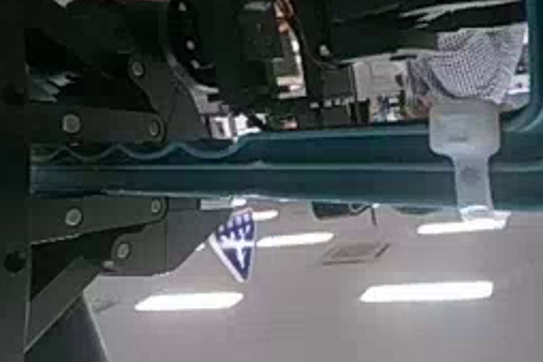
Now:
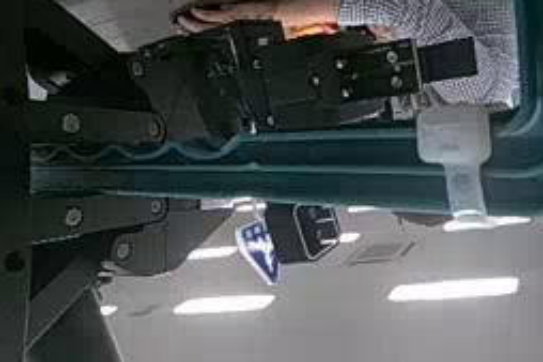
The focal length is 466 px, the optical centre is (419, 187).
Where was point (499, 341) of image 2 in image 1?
[473, 345]
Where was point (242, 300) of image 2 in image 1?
[209, 298]
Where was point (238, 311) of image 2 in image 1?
[204, 309]
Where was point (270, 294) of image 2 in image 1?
[238, 292]
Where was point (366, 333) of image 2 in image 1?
[338, 334]
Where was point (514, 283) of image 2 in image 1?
[488, 287]
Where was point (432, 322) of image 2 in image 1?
[406, 324]
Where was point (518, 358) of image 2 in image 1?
out of view
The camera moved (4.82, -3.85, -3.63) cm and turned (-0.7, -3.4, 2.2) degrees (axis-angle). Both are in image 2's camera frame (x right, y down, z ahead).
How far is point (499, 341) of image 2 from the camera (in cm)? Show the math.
In image 1: (473, 345)
Lens distortion: small
Without the rotation = (473, 345) rotated by (0.7, 3.4, -2.2) degrees = (507, 337)
Disparity in x = 507 - 499 = 8 px, too small to triangulate
Estimated depth ≈ 321.4 cm
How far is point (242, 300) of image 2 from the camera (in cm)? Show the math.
In image 1: (209, 298)
Lens distortion: small
Without the rotation = (209, 298) rotated by (0.7, 3.4, -2.2) degrees = (246, 297)
Disparity in x = 246 - 242 = 4 px, too small to triangulate
Estimated depth ≈ 427.2 cm
